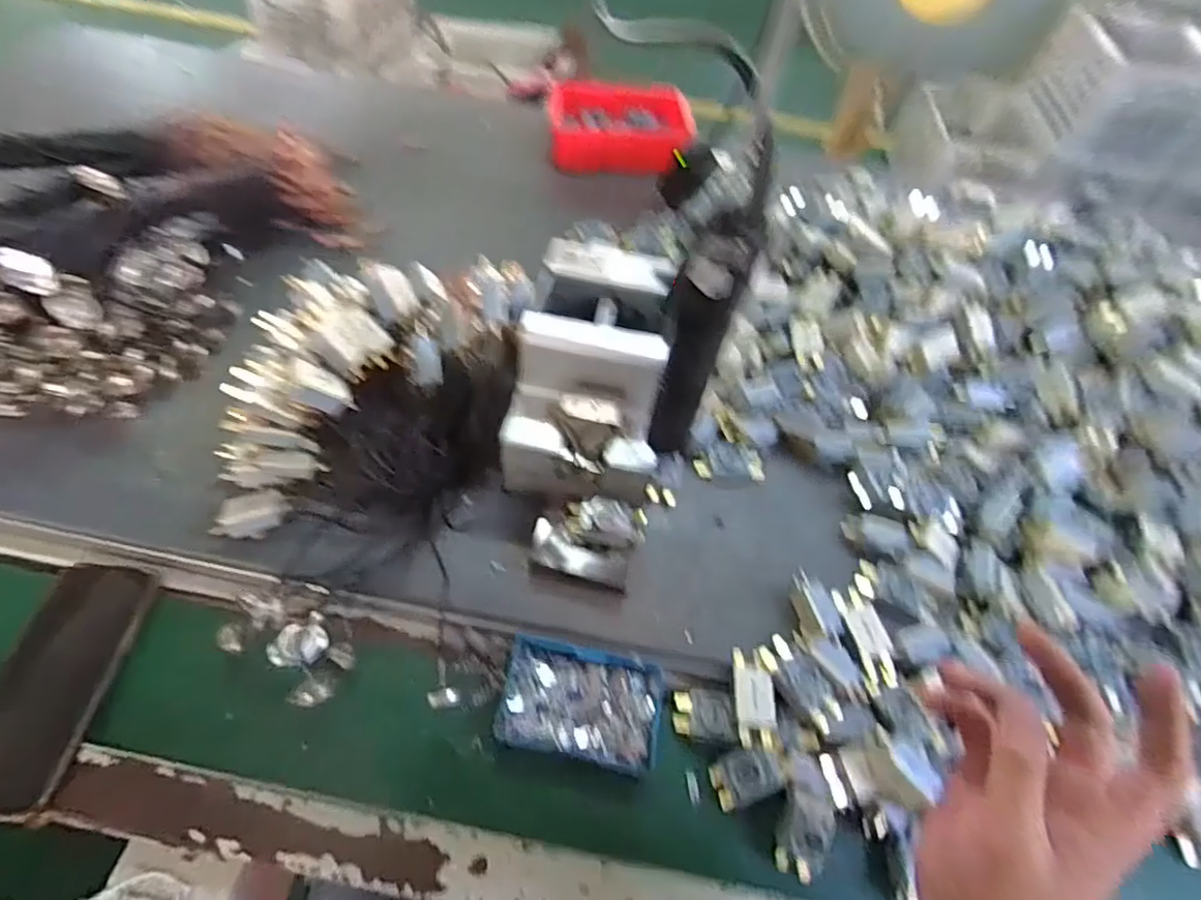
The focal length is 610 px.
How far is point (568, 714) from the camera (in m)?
0.45
